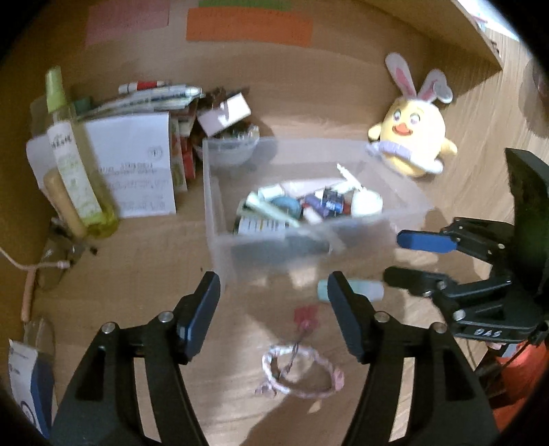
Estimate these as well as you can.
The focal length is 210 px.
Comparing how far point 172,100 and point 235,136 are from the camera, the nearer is point 172,100.
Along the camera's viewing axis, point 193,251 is 22 cm out.
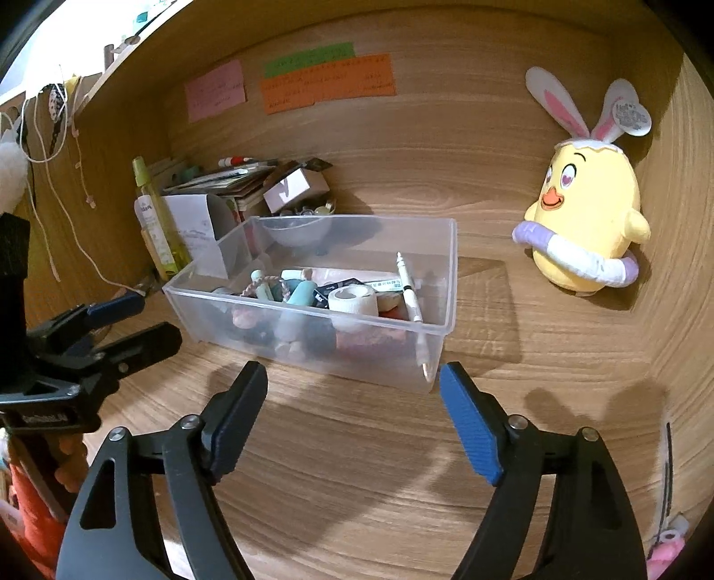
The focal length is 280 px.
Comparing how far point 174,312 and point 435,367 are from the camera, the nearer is point 435,367.
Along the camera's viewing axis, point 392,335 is 17 cm out.
